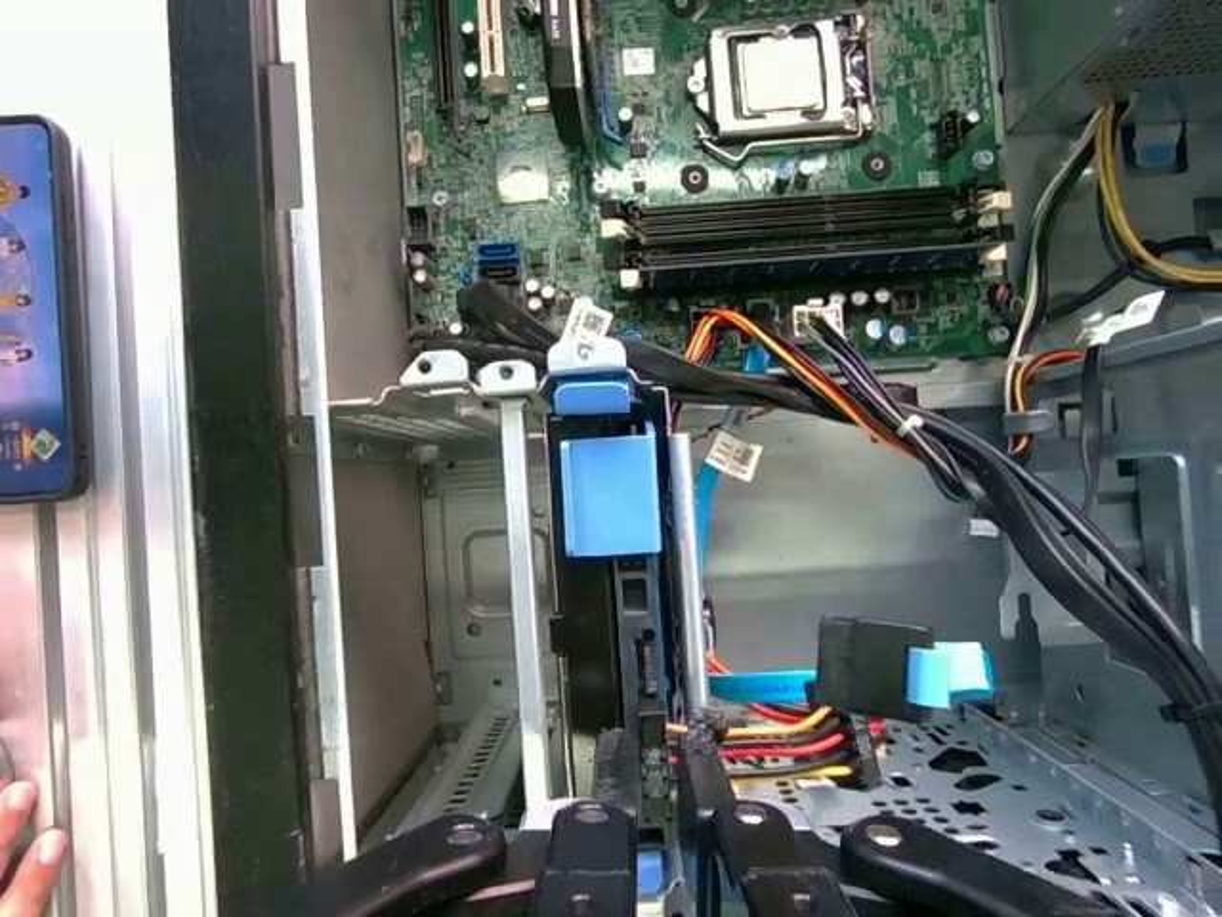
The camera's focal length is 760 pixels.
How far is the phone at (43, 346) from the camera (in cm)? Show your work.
Real size ~ 16.2 cm
Edges: (43, 121), (43, 499)
Size in the image = 499 - 121 = 378 px
Depth = focal length * real size / size in the image = 760 * 16.2 / 378 = 32.6 cm
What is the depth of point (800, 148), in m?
0.308
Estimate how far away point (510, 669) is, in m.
0.319
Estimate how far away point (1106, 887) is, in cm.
18.5
